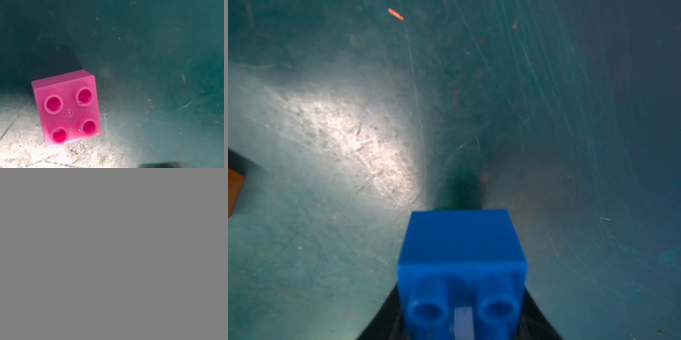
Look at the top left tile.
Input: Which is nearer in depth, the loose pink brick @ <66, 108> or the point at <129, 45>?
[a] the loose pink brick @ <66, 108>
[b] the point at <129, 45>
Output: a
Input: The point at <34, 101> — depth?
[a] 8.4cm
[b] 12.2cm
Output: b
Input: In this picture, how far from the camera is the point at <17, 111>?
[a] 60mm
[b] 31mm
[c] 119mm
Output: c
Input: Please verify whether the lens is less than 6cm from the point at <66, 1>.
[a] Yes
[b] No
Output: b
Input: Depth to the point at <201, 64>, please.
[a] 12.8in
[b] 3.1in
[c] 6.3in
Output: c
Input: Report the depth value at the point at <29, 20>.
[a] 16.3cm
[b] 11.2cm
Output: b
